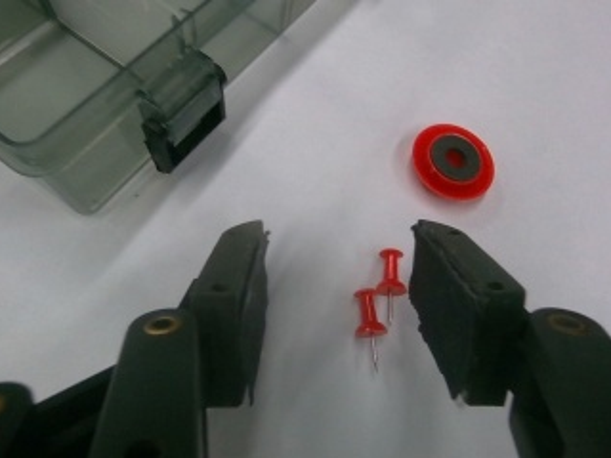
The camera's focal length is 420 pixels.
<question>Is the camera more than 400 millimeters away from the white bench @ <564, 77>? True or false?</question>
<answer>False.</answer>
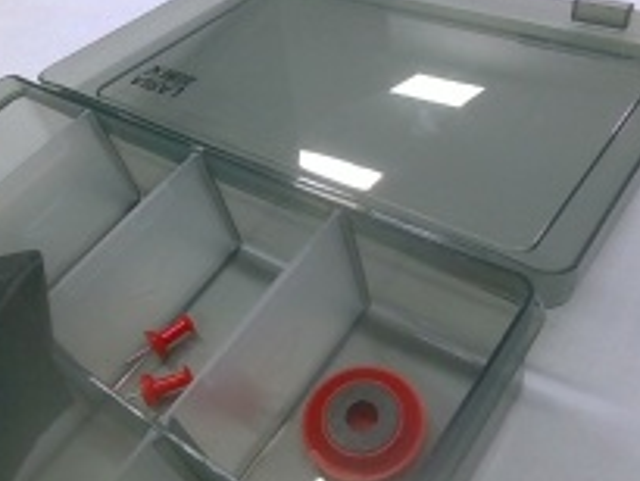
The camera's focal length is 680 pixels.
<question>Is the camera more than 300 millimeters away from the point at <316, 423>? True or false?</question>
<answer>False.</answer>
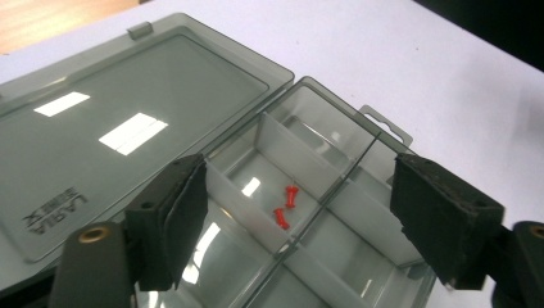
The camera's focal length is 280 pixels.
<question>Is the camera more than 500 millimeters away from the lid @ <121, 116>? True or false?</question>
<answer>False.</answer>
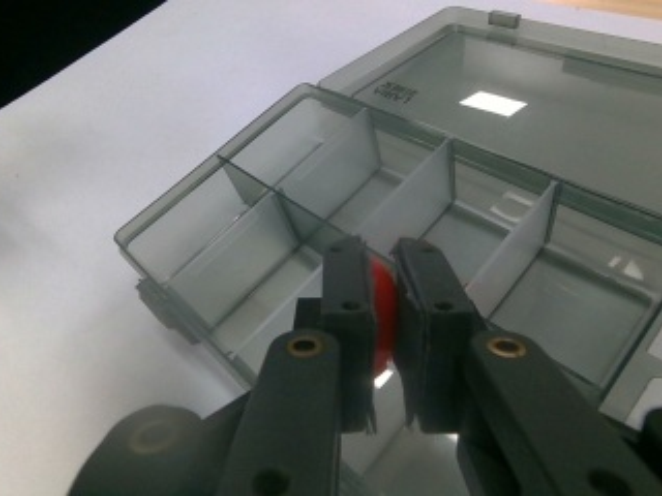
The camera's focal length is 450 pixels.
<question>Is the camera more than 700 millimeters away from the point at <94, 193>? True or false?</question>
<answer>False.</answer>
